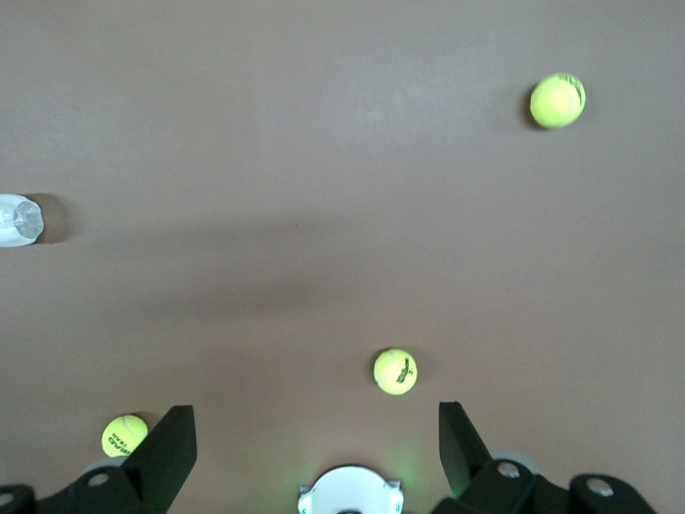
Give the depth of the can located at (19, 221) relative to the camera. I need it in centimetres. approx. 57.4 centimetres
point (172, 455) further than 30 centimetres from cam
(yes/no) no
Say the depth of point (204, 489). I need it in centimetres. approx. 74.9 centimetres
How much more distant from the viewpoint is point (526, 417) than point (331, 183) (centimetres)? approx. 9.9 centimetres
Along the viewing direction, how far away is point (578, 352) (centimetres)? approx. 68.5 centimetres
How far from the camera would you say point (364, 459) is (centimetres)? approx. 73.5 centimetres
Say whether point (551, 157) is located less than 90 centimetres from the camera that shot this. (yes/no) yes
